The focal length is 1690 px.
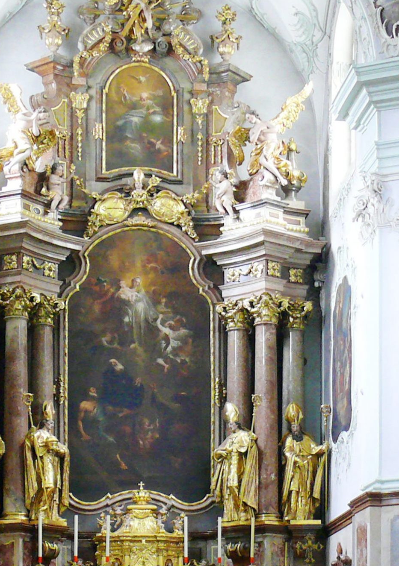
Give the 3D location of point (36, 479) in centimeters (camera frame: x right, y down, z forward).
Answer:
(-218, 265, 2261)

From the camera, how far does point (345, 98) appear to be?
2199cm

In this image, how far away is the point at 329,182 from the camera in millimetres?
24622

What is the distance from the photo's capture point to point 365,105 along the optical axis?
70.6 ft

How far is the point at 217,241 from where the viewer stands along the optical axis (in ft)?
78.8

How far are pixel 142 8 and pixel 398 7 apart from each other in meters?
4.76

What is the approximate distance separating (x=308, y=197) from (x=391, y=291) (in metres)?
4.63

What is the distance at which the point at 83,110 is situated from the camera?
24.5 metres

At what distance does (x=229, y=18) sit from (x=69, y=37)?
2374 mm

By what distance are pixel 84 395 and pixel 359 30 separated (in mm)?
6387

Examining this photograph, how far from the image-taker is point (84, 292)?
24.1 m

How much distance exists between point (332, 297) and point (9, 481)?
5.22 meters

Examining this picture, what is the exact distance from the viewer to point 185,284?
79.6 ft

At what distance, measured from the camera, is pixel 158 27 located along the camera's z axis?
25.0 metres

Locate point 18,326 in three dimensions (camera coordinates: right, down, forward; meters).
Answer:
(-2.48, 0.60, 23.07)

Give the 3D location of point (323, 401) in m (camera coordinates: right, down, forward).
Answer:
(1.77, 1.69, 24.17)

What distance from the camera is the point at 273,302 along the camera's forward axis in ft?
77.6

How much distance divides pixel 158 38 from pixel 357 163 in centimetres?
431
